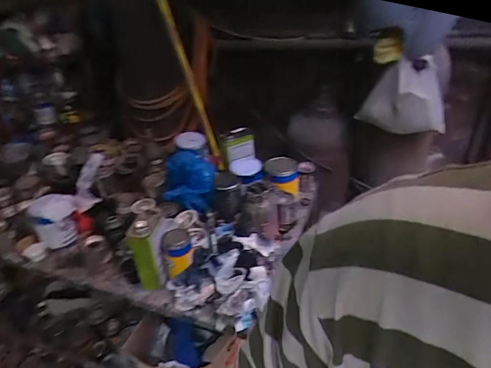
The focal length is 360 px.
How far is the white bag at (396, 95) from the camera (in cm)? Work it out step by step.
Endpoints: (354, 116), (444, 116)
True size ~ 27.8 cm
Size in the image = 444 - 354 = 90 px
Distance = focal length * true size / size in the image = 360 * 27.8 / 90 = 111.2 cm
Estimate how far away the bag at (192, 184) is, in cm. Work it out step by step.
Endpoints: (189, 150), (189, 209)
True size ~ 18.2 cm
Size in the image = 209 - 150 = 59 px
Distance = focal length * true size / size in the image = 360 * 18.2 / 59 = 111.1 cm
